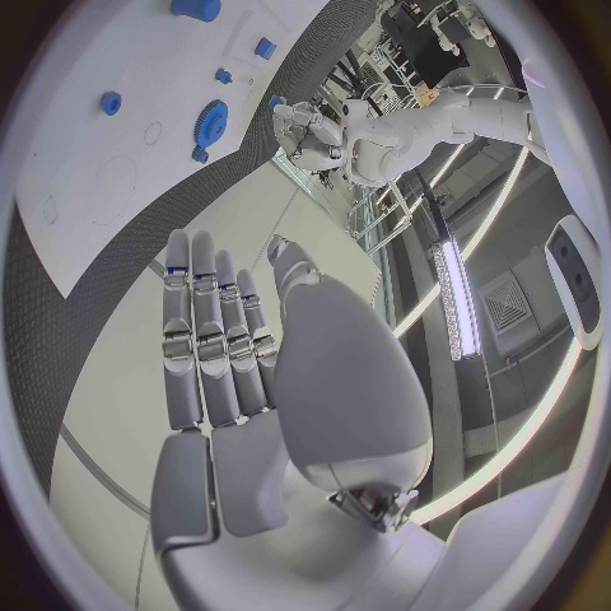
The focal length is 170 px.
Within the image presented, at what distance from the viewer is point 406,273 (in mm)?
2528

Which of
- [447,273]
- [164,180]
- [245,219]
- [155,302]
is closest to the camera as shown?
[164,180]

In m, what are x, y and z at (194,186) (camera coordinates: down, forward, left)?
(-0.185, 0.267, 0.204)

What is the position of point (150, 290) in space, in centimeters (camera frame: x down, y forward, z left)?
(-5.9, 67.5, 74.5)

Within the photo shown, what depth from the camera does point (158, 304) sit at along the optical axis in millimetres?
701

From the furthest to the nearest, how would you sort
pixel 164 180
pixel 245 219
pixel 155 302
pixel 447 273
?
pixel 245 219, pixel 155 302, pixel 447 273, pixel 164 180

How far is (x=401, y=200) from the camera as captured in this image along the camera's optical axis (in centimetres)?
120.4

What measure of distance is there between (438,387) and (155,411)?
272.2 cm

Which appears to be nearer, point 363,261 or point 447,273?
point 447,273

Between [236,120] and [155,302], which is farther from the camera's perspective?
[155,302]

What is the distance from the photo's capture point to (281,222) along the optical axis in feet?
3.827

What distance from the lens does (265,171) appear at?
104.7cm

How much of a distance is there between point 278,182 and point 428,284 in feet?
7.606

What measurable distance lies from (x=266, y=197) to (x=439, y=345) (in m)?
2.398

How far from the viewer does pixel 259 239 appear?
1112 mm

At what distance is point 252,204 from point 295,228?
33.9 cm

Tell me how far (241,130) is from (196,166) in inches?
4.94

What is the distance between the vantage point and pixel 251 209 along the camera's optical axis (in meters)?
1.056

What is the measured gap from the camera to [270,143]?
19.89 inches

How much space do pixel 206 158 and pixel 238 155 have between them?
0.635 feet

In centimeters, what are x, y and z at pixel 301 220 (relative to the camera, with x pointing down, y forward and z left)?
(-50.0, 121.3, -1.2)

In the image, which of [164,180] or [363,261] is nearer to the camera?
[164,180]

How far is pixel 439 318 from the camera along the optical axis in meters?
1.888
